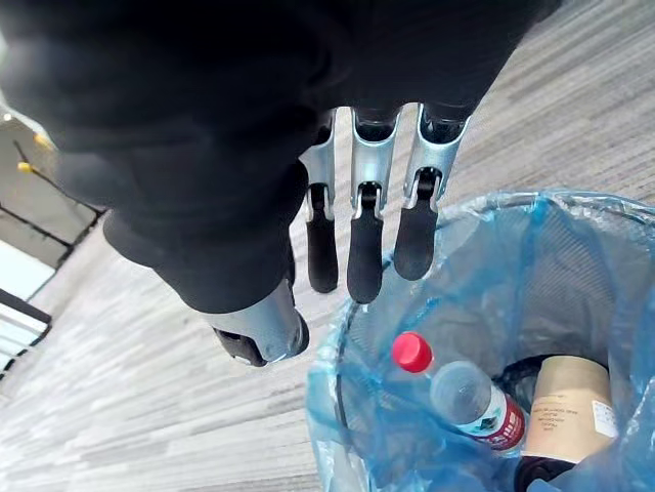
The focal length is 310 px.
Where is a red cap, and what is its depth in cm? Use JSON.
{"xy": [413, 352], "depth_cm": 25.4}
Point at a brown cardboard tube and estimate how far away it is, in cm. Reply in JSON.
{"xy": [573, 410], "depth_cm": 26.9}
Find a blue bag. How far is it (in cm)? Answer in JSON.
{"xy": [573, 267], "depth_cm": 22.4}
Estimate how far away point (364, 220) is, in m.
0.136
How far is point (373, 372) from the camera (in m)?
0.255
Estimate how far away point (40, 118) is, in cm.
4.3
